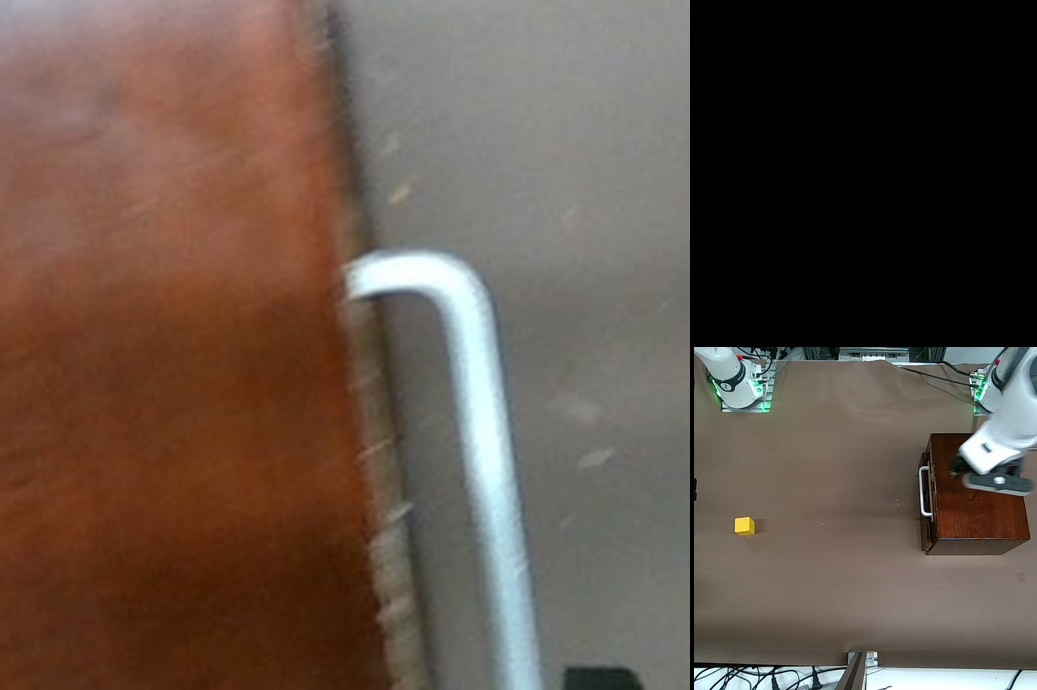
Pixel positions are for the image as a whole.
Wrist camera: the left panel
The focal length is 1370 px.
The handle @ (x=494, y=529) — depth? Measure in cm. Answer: It's 39.6 cm away.
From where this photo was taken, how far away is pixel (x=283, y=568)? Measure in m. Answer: Somewhere near 0.304 m.
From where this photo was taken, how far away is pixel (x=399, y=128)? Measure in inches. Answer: Somewhere near 19.5 in.
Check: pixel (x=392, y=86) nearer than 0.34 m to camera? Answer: No.
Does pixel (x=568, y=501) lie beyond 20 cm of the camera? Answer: Yes.
